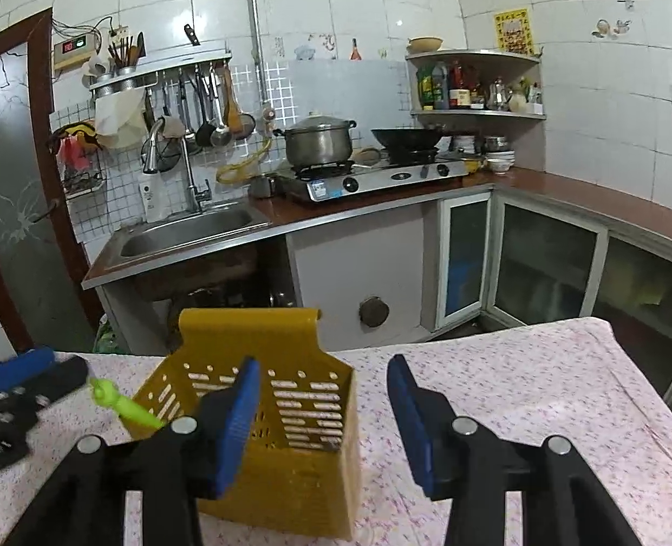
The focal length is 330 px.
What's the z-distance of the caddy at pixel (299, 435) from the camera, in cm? Approximately 25 centimeters.
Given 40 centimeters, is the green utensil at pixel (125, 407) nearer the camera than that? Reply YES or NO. YES.
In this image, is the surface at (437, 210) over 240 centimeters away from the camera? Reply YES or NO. NO.
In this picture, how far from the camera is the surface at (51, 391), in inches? Approximately 4 inches.
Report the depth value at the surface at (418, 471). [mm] Approximately 74 millimeters.
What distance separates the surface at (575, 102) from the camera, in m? Approximately 1.17 meters.
